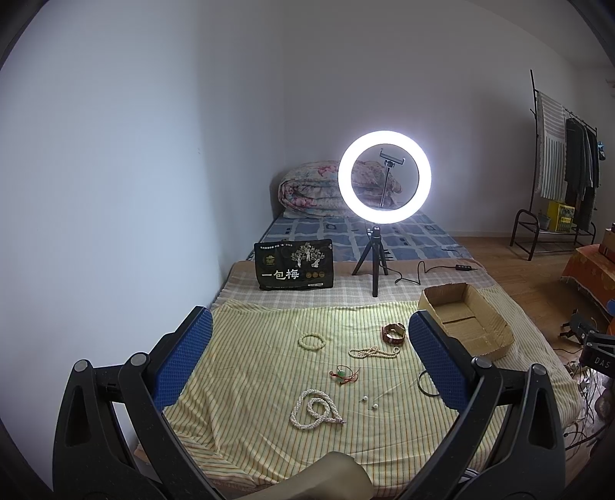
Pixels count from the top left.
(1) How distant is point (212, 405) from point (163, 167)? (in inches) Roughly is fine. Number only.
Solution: 20
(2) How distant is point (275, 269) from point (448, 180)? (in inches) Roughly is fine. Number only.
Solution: 68
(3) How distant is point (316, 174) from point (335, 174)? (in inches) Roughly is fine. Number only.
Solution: 4
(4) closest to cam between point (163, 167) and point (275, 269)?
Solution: point (163, 167)
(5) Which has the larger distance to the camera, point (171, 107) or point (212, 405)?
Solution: point (171, 107)
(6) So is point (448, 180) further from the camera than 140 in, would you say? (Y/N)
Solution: N
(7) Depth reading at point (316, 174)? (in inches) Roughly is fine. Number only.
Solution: 53
